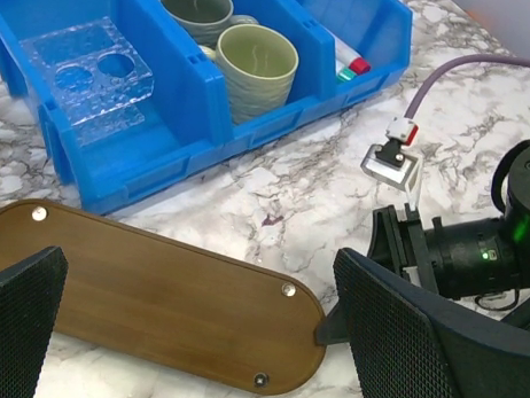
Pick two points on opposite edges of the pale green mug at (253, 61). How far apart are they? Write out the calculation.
True span ≈ 10.4 cm
Edges: (238, 26), (274, 108)
Apparent span = √((274 − 238)² + (108 − 26)²) = 90 px
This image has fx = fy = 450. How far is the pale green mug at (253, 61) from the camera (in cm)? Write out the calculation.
Distance from the camera = focal length × true span ÷ apparent span = 450 × 10.4 ÷ 90 = 52.0 cm
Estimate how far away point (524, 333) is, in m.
0.077
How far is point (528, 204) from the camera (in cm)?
28.2
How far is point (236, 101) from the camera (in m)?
0.497
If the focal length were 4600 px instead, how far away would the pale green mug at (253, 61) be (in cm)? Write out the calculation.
Distance from the camera = focal length × true span ÷ apparent span = 4600 × 10.4 ÷ 90 = 531.6 cm
